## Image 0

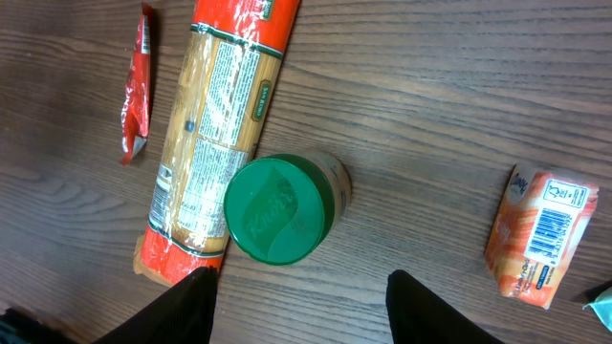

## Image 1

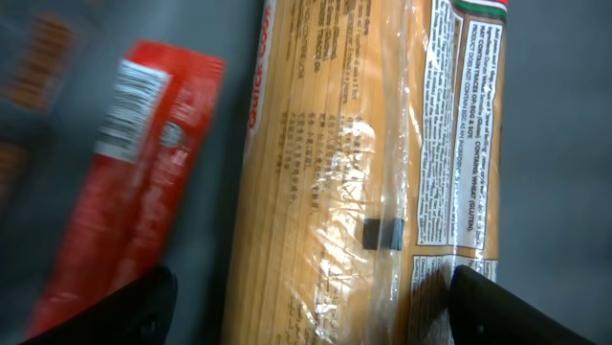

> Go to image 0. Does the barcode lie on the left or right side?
right
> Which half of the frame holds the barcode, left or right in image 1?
left
